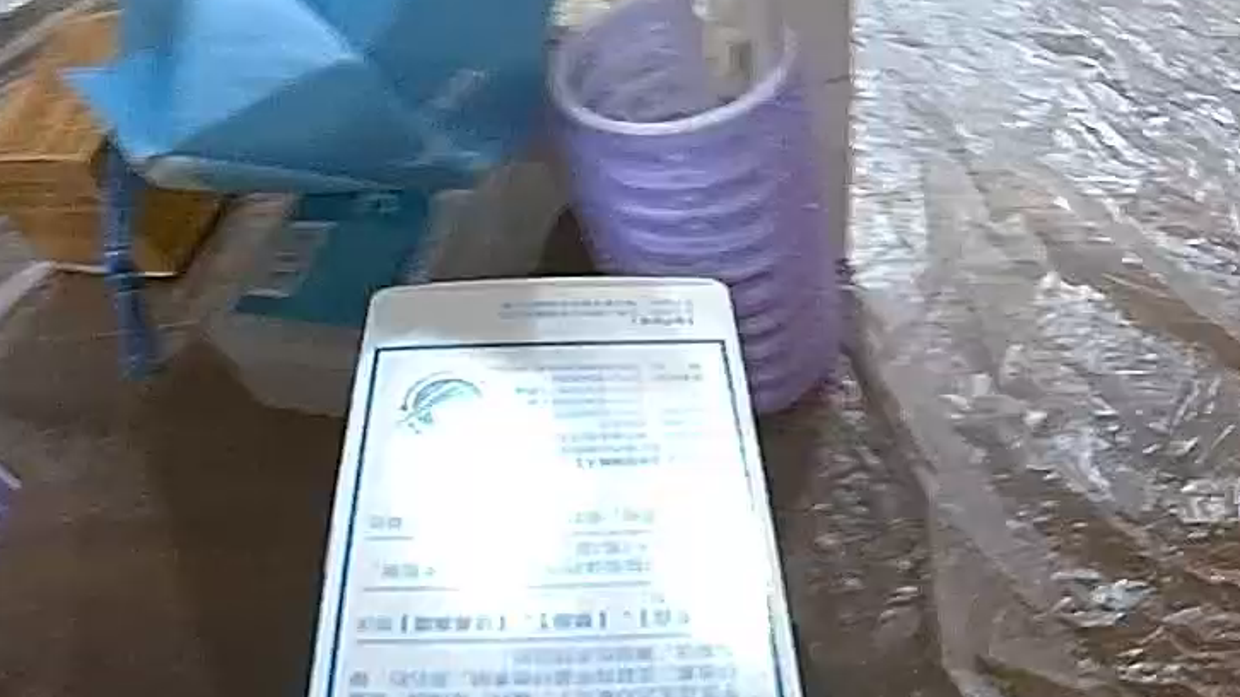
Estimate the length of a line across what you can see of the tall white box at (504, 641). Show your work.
Physical span ≈ 4.4 cm
Edges: (318, 641), (791, 641)
Span in pixels = 791 − 318 = 473 px
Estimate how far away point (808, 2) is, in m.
0.14
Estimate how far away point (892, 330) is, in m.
0.20
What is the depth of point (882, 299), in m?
0.21
